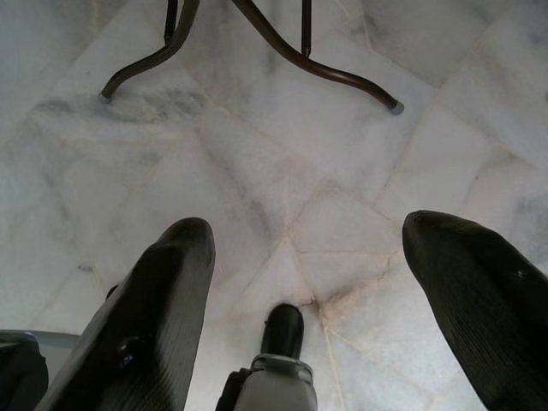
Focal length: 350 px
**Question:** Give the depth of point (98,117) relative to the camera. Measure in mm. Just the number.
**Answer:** 761

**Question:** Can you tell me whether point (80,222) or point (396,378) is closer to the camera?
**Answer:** point (396,378)

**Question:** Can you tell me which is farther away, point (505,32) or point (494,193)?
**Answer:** point (505,32)

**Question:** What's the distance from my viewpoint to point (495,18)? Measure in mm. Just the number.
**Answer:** 798

